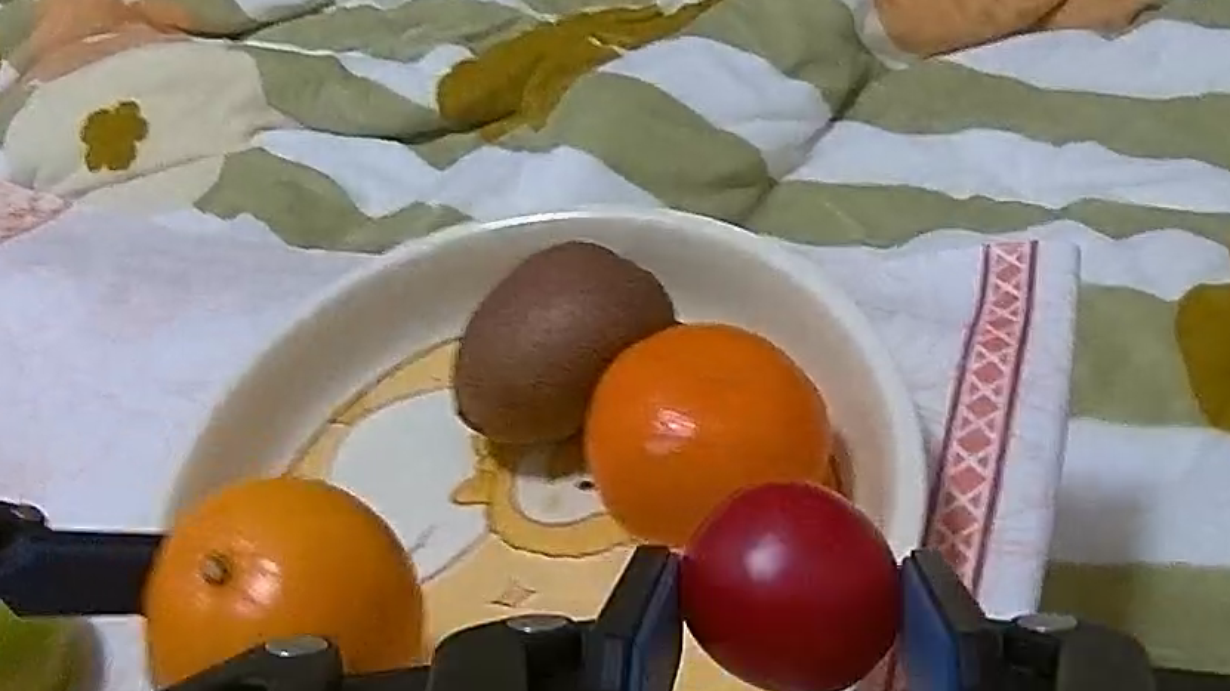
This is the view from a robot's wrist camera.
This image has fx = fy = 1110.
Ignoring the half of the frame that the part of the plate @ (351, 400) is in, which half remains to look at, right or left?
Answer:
right
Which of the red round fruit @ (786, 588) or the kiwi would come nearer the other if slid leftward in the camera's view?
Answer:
the red round fruit
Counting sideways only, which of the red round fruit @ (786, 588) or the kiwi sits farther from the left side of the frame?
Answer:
the red round fruit
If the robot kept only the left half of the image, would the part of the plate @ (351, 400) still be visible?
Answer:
yes
